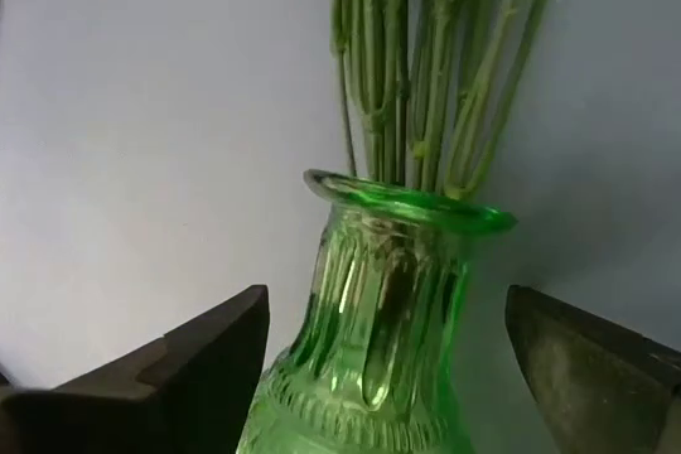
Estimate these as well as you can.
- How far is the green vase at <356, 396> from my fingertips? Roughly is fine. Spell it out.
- three centimetres
